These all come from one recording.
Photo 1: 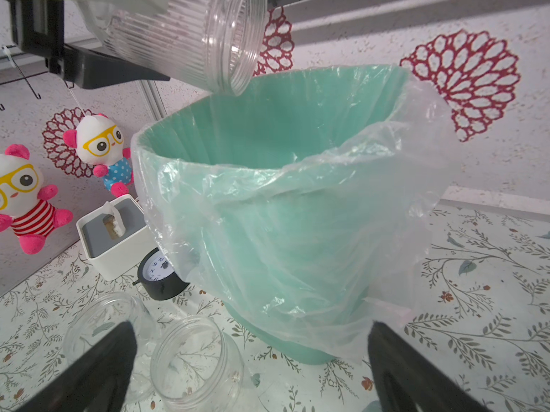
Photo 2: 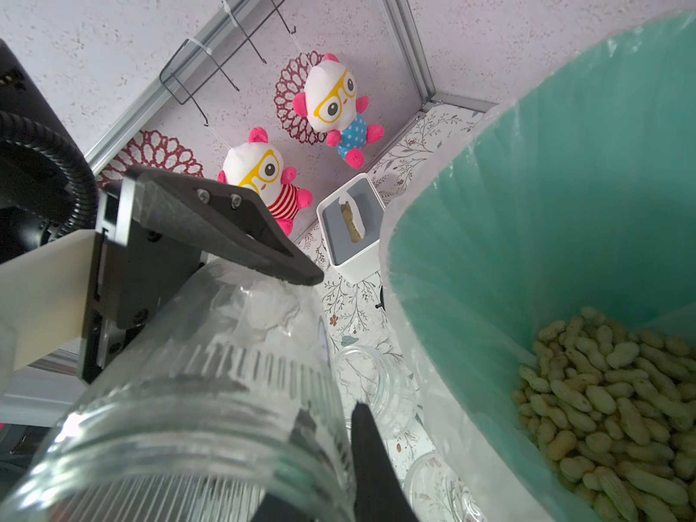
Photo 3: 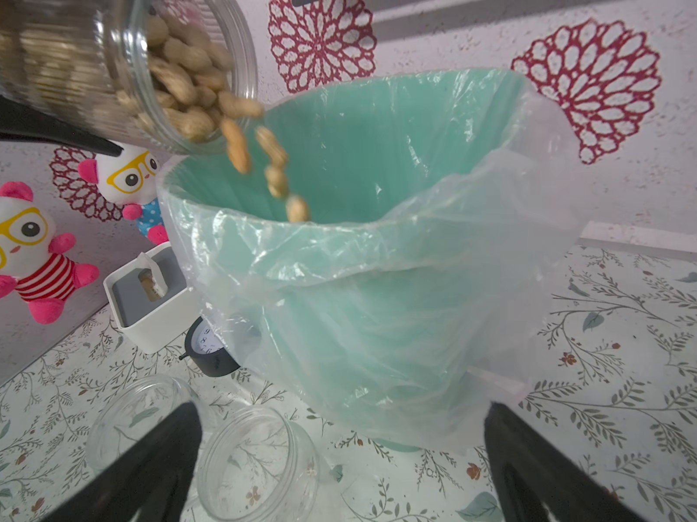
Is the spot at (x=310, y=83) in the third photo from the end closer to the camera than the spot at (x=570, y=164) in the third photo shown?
no

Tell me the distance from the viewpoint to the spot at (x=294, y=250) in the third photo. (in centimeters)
11.3 centimeters

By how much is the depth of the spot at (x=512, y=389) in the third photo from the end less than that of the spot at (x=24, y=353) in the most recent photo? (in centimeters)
26.7 centimeters

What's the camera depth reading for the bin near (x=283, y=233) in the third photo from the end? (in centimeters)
14.0 centimeters

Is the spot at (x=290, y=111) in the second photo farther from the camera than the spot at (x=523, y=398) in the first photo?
yes

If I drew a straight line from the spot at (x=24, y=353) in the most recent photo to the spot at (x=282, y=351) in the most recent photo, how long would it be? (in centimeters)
67.2 centimeters

